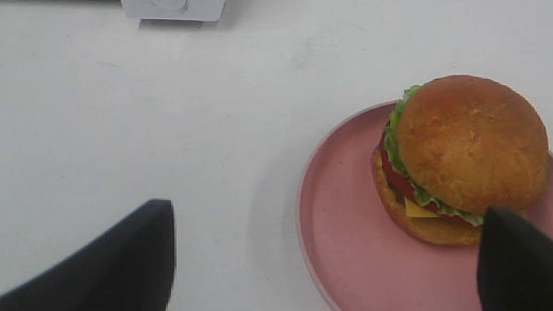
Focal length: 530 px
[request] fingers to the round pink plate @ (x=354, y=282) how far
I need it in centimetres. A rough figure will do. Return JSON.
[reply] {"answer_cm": 24}
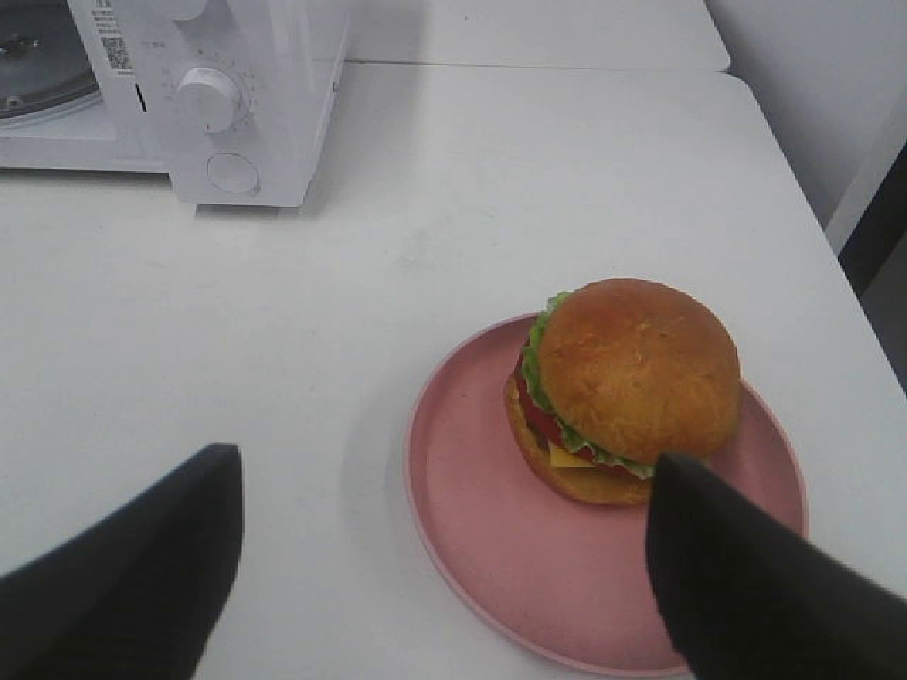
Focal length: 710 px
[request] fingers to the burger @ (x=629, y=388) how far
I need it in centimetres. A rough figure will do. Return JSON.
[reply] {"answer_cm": 21}
